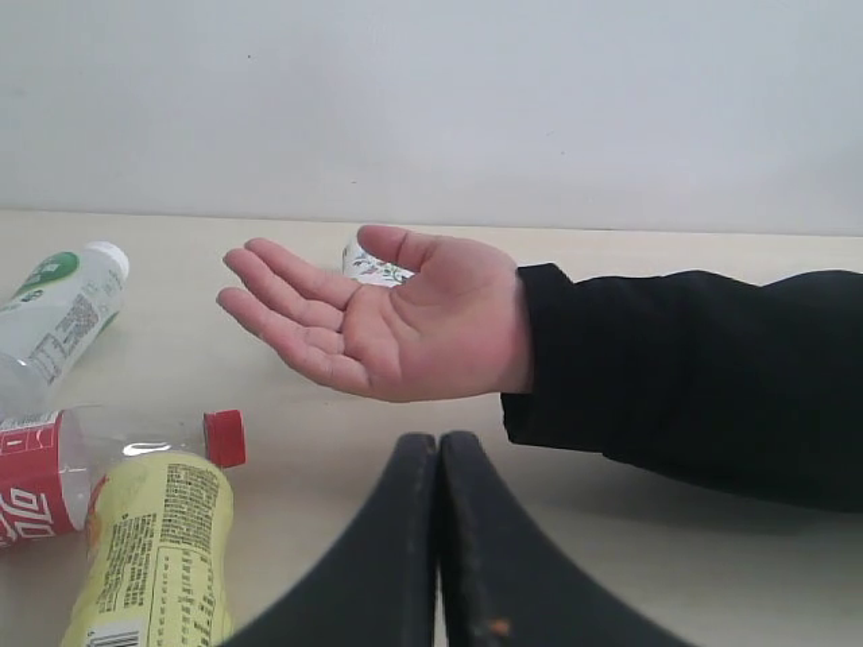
<question>Which vertical adjustment, up or down in the camera picture, aims the jaws straight at the yellow bottle at (x=150, y=541)?</question>
<answer>down</answer>
<question>Exercise: find the lateral displacement from the fingertips to the yellow bottle at (x=150, y=541). Roughly is fine.</question>
<answer>11 centimetres to the left</answer>
